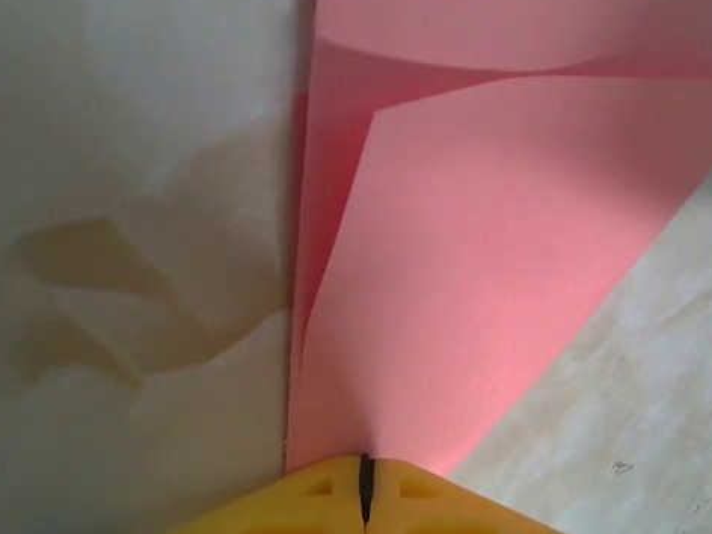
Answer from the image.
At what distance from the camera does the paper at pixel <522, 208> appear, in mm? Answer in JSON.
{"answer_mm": 88}
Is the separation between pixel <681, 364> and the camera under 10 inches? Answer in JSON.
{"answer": true}
